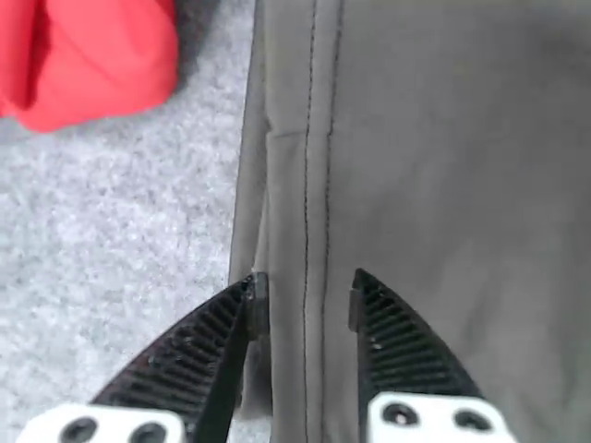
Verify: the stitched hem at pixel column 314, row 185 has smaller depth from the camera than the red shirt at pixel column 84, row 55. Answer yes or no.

No.

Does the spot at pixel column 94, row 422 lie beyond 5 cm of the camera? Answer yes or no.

Yes.

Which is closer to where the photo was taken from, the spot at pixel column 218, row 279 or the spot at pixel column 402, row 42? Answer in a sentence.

Weighing the spot at pixel column 218, row 279 against the spot at pixel column 402, row 42 for camera distance, the nearer is the spot at pixel column 402, row 42.

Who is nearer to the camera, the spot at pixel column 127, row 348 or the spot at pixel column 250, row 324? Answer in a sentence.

Of the two, the spot at pixel column 127, row 348 and the spot at pixel column 250, row 324, the one nearest the camera is the spot at pixel column 250, row 324.

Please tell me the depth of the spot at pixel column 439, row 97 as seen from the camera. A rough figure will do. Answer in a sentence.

The camera's distance to the spot at pixel column 439, row 97 comes out to 12 cm.

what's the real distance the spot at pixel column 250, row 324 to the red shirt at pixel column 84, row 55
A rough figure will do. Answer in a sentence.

The spot at pixel column 250, row 324 and the red shirt at pixel column 84, row 55 are 8 cm apart.

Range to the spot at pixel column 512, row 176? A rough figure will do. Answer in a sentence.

The spot at pixel column 512, row 176 is at a depth of 13 cm.

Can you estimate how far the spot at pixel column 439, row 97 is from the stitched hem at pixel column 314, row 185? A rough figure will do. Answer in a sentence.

Measured point to point, the stitched hem at pixel column 314, row 185 and the spot at pixel column 439, row 97 are 4 cm apart.

